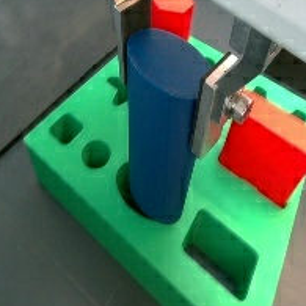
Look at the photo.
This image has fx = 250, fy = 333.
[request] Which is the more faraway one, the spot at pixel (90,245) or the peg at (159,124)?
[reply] the spot at pixel (90,245)
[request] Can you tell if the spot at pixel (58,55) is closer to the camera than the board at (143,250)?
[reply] No
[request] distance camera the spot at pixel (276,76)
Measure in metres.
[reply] About 0.393 metres.
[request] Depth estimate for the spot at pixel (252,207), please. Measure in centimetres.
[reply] Its depth is about 21.1 centimetres.
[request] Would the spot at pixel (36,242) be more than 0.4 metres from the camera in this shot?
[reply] No
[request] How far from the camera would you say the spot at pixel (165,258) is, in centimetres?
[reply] Roughly 18.4 centimetres.
